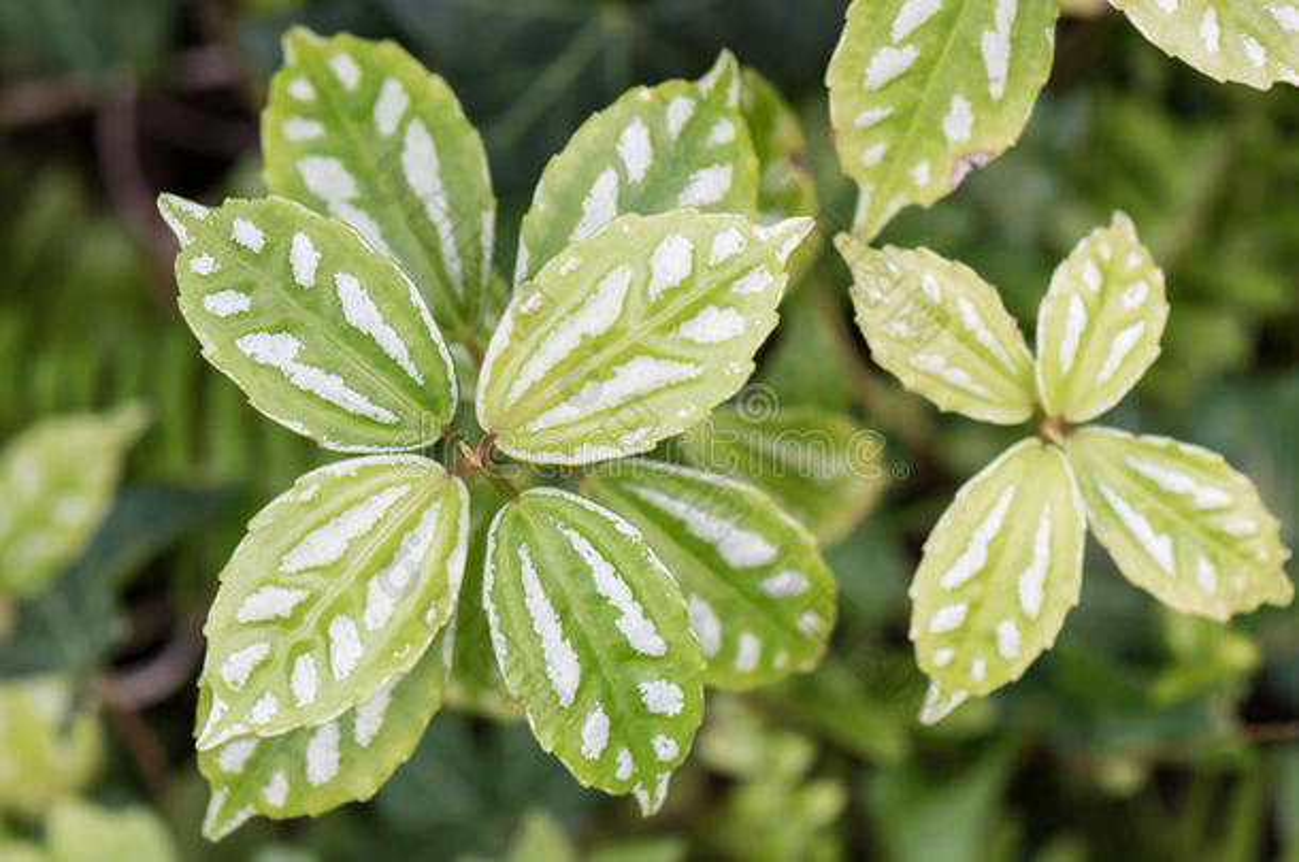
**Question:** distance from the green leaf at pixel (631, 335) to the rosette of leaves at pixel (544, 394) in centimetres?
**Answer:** 1.9 centimeters

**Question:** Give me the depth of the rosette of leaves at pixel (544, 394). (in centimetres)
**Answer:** 30.9 centimeters

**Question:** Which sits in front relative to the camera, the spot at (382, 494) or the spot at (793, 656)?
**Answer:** the spot at (382, 494)

